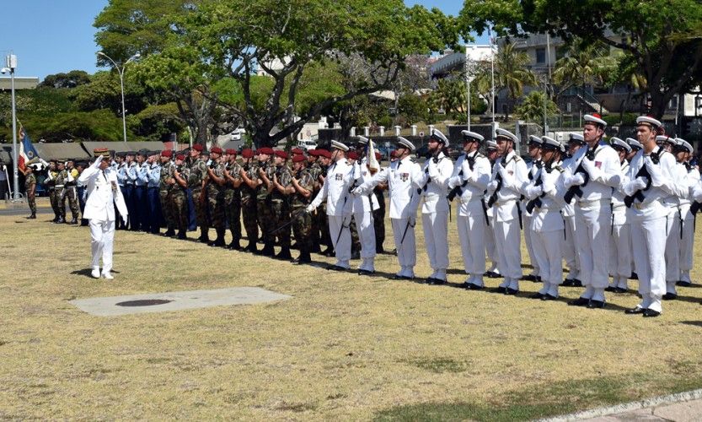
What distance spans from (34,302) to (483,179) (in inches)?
232

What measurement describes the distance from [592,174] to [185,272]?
7.39 meters

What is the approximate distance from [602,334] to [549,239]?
2436mm

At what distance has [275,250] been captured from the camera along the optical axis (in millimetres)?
19453

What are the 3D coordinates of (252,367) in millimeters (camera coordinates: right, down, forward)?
(-847, 1343, 9047)

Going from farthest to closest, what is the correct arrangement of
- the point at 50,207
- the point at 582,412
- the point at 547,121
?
the point at 547,121 > the point at 50,207 > the point at 582,412

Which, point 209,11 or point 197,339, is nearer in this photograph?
point 197,339

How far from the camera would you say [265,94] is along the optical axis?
233 feet

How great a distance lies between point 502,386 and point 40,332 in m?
5.36

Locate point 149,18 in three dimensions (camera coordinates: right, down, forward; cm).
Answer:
(-1289, -1232, 6738)

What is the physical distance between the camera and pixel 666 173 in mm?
10938

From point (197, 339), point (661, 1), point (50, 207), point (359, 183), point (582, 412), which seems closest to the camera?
point (582, 412)

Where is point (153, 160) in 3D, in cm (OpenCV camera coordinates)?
(-462, -118, 2469)

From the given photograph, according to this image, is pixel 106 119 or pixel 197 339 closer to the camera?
pixel 197 339

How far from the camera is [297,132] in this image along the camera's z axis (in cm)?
5472

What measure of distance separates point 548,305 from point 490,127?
62248 millimetres

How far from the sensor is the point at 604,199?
1167cm

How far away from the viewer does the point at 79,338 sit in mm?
10656

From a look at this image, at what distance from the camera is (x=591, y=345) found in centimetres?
955

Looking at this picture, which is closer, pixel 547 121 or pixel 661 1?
pixel 661 1

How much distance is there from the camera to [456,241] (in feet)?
65.5

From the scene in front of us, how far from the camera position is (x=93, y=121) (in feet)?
231

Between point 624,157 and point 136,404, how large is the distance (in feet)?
27.6
